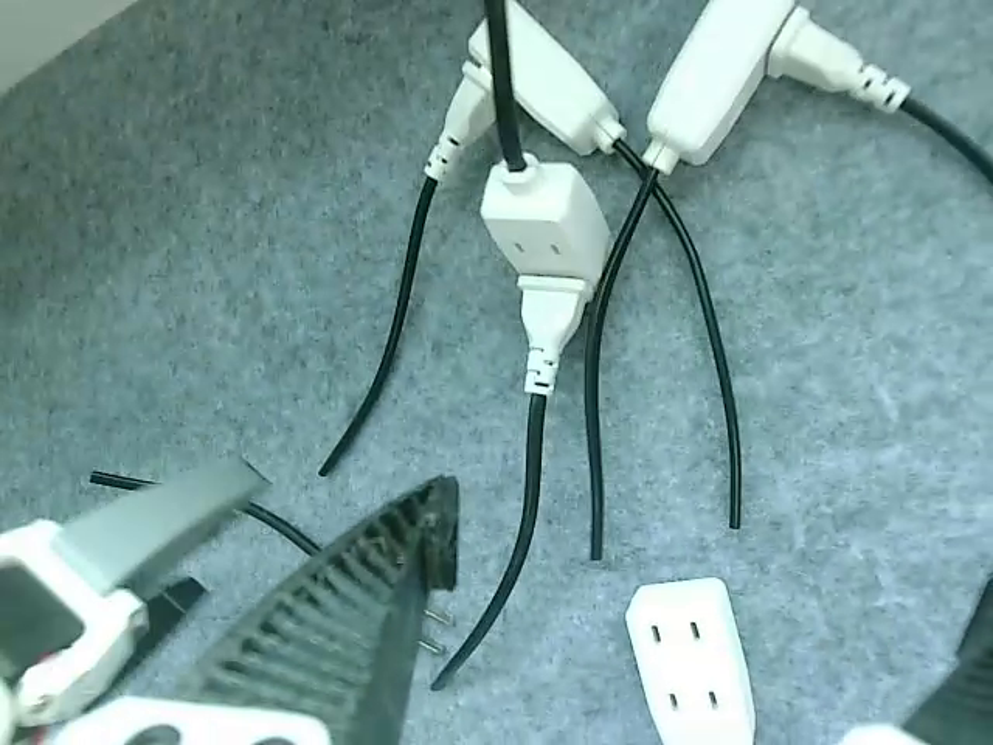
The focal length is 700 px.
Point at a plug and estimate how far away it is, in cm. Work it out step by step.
Pixel: (680, 621)
Endpoints: (642, 679), (742, 653)
Span in the image = sqrt((742 - 642)^2 + (679 - 653)^2) = 103 px
Actual span: about 3.2 cm
Depth = focal length * actual span / span in the image = 700 * 3.2 / 103 = 21.7 cm
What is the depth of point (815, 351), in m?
0.212
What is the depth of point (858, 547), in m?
0.209
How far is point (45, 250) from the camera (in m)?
0.361
